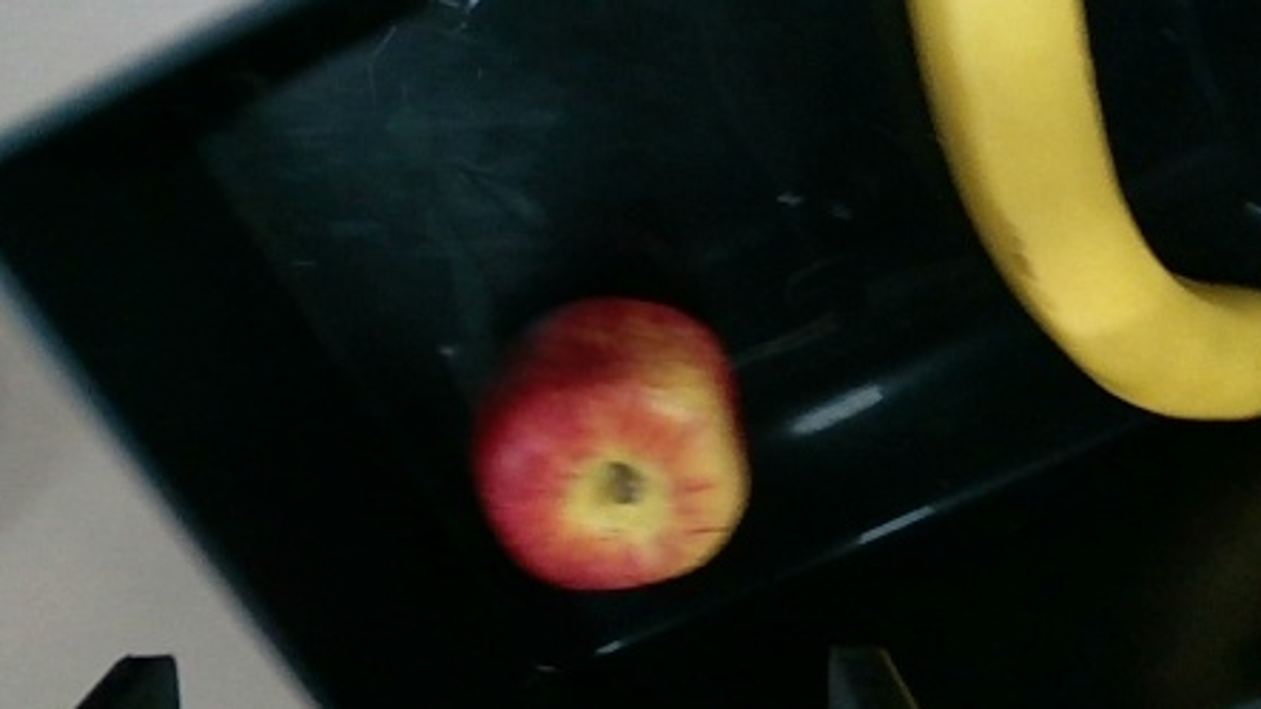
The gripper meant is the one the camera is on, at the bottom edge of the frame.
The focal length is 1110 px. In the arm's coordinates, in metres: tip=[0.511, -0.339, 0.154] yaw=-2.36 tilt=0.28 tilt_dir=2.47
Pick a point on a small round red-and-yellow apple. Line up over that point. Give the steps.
Small round red-and-yellow apple: pixel (610, 442)
Going straight down, the gripper lands at: (523, 275)
Offset right in the picture ≈ 0.021 m
Offset up in the picture ≈ -0.019 m
Picture right, in the arm's axes = (cos(yaw), sin(yaw)) = (cos(-2.36), sin(-2.36)) = (-0.710, -0.704)
Picture up, in the arm's axes = (-sin(yaw), cos(yaw)) = (0.704, -0.710)
Move = offset right × picture right + offset up × picture up = 0.021 × (-0.710, -0.704) + (-0.019) × (0.704, -0.710) = (-0.028, -0.001) m
Target = tip + move = (0.511, -0.339) + (-0.028, -0.001) = (0.483, -0.340) m
Distance to move = √((-0.028)² + (-0.001)²) = 0.028 m
Already lined up (within 0.02 m)? 0.028 ≥ 0.02, so no
